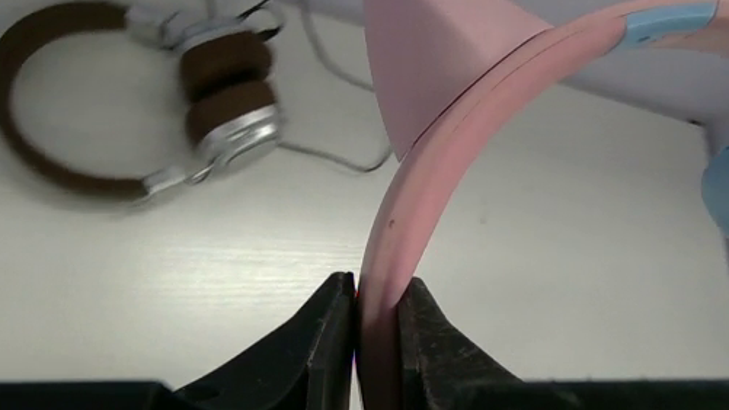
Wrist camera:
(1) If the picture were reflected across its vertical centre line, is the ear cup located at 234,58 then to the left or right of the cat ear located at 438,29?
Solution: Right
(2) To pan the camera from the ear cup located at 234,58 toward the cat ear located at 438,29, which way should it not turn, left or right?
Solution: Left
